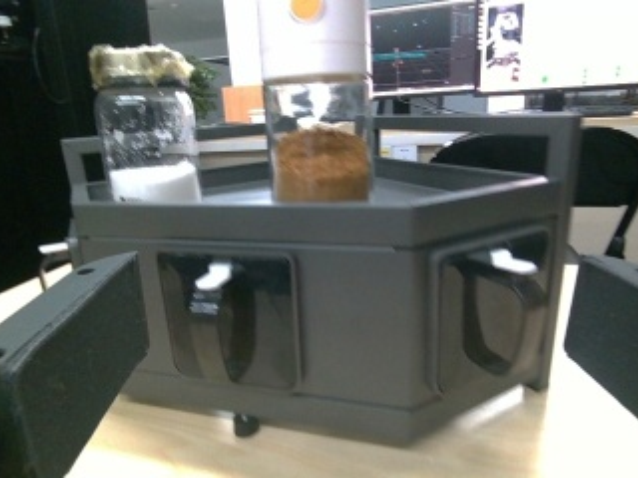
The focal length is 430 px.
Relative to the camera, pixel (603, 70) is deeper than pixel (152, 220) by 1.34 metres.
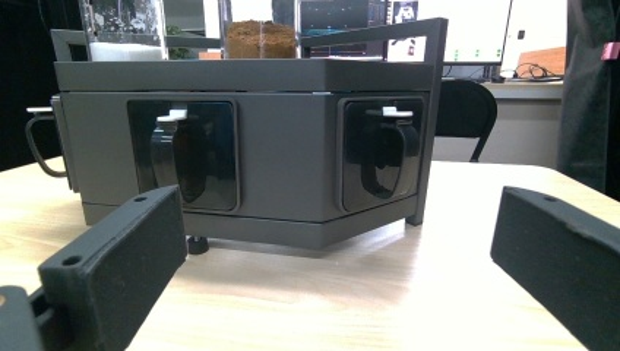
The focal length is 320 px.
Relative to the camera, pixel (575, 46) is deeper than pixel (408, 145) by 0.95 metres.
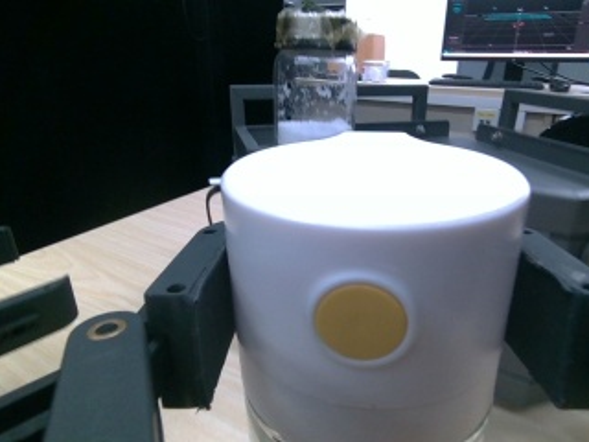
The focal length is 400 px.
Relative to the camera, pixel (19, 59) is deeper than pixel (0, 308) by 1.00 metres.
